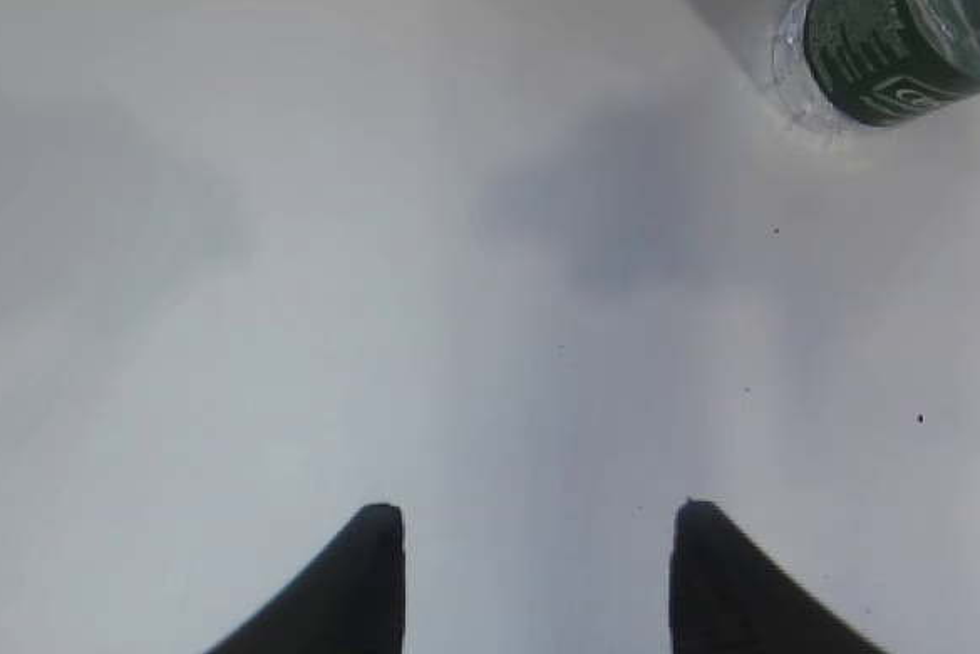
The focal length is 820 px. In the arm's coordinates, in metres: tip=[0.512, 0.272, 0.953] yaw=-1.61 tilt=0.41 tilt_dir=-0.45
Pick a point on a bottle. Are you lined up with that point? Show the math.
Bottle: at (876, 46)
Spot straight below the gripper: (447, 436)
Error right in the picture ≈ 0.122 m
Error up in the picture ≈ 0.124 m
Picture right, in the arm's axes = (cos(yaw), sin(yaw)) = (cos(-1.61), sin(-1.61)) = (-0.039, -0.999)
Picture up, in the arm's axes = (-sin(yaw), cos(yaw)) = (0.999, -0.039)
Move = error right × picture right + error up × picture up = 0.122 × (-0.039, -0.999) + 0.124 × (0.999, -0.039) = (0.119, -0.127) m
Target = tip + move = (0.512, 0.272) + (0.119, -0.127) = (0.631, 0.145) m
Length of the move = √(0.119² + (-0.127)²) = 0.174 m
Lined up (within 0.02 m)? 0.174 ≥ 0.02, so no
